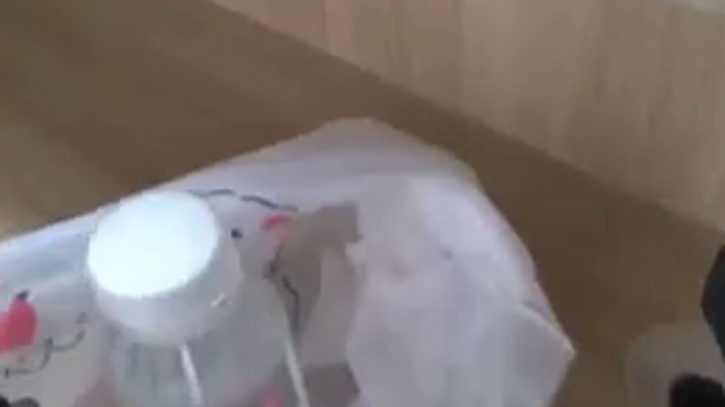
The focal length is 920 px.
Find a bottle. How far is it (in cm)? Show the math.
Position in the image: (204, 374)
Edges: (119, 395), (292, 353)
Span in pixels = sqrt((292 - 119)^2 + (395 - 353)^2) = 178 px
Physical span ≈ 5.4 cm
Depth = focal length * physical span / span in pixels = 920 * 5.4 / 178 = 27.9 cm
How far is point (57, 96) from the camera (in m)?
0.597
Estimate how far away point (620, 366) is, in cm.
41.9
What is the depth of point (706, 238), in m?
0.454
